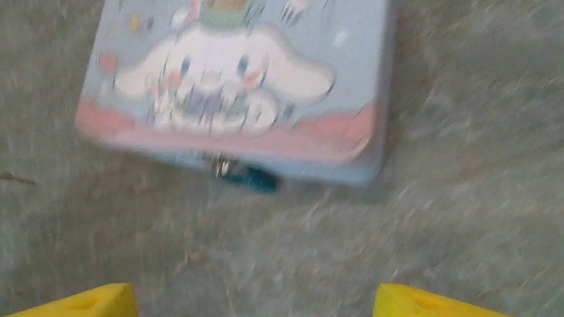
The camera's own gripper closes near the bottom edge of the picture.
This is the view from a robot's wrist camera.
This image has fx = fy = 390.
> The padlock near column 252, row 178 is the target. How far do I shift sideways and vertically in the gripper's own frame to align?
Left: 0.001 meters and down: 0.047 meters.
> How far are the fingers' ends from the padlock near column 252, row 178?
0.152 meters.
